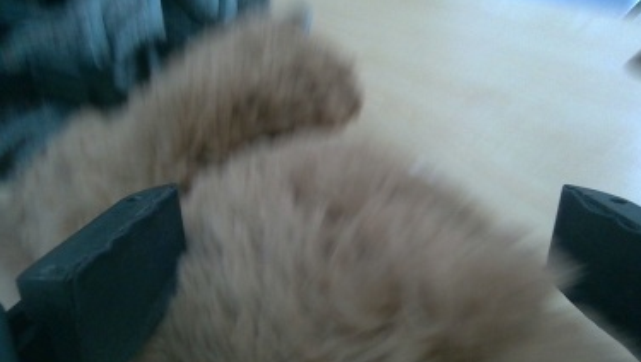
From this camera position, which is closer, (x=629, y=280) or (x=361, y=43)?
(x=629, y=280)

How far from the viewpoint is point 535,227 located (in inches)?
8.45

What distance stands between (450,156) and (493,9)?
0.26 m

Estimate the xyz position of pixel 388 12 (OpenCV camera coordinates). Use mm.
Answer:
(83, -204, 443)

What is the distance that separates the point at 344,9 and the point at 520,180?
1.078 feet

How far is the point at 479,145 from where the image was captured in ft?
0.88

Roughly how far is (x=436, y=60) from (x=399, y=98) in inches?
2.82

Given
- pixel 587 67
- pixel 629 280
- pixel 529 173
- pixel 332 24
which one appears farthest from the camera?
pixel 332 24

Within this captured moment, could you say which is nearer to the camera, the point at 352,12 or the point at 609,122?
the point at 609,122

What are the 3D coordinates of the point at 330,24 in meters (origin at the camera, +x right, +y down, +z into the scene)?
(0.013, -0.187, 0.439)

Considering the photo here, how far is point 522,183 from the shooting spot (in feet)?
0.78

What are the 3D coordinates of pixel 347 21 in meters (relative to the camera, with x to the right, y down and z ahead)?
(0.033, -0.192, 0.440)

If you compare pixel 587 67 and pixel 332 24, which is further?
pixel 332 24

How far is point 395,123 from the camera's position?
0.975ft

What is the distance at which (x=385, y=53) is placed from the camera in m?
0.38

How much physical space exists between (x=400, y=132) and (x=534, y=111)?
10.6 cm

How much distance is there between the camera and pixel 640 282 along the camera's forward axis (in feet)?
0.23

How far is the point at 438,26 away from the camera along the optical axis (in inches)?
15.80

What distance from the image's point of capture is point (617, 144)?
0.25 metres

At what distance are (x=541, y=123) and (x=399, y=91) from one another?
0.382ft

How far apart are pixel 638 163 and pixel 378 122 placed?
17.9 cm

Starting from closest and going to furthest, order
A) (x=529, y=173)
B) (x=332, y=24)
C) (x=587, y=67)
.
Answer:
(x=529, y=173) < (x=587, y=67) < (x=332, y=24)

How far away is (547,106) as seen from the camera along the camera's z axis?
28.7 centimetres
